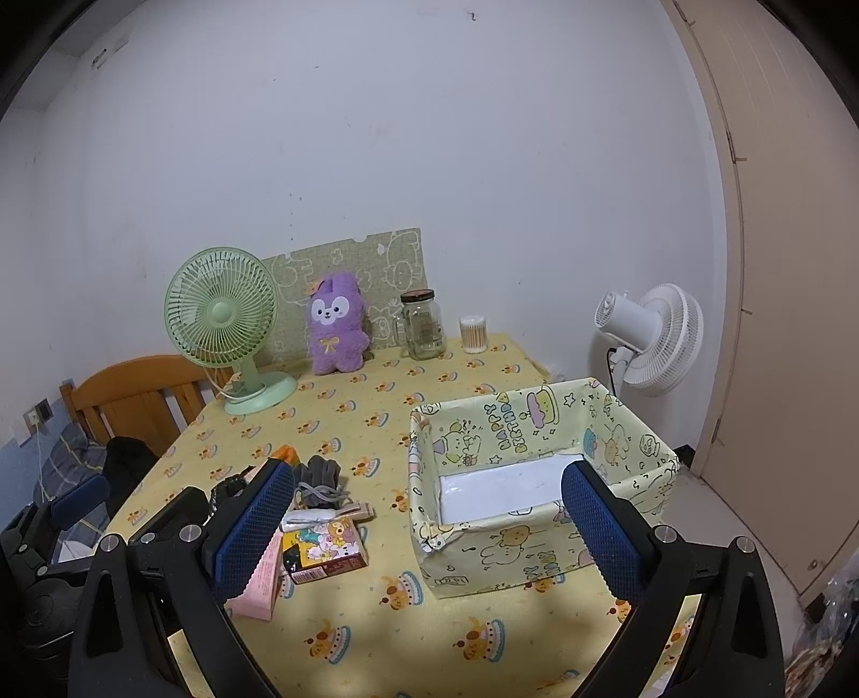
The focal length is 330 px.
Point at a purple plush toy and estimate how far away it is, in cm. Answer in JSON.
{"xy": [338, 340], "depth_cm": 68.5}
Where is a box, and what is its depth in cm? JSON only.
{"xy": [470, 546], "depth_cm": 18.3}
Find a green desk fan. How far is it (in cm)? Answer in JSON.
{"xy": [221, 296], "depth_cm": 47.1}
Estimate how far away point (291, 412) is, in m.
0.571
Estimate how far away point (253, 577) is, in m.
0.225
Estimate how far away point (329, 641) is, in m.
0.186
